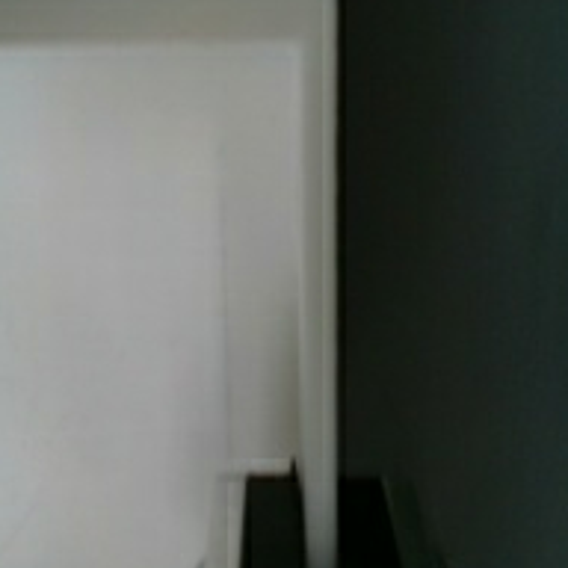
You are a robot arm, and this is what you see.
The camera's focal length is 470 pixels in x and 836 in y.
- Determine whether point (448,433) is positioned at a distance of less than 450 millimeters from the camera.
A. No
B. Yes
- B
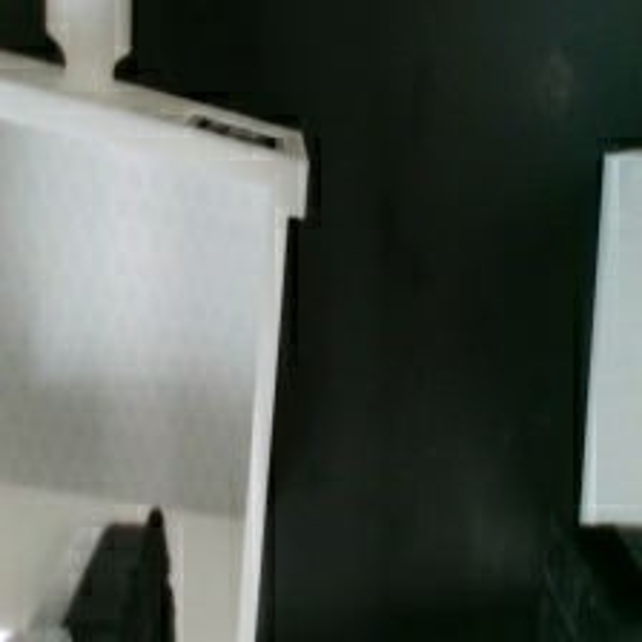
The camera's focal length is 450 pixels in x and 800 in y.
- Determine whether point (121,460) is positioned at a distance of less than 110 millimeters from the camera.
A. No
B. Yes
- A
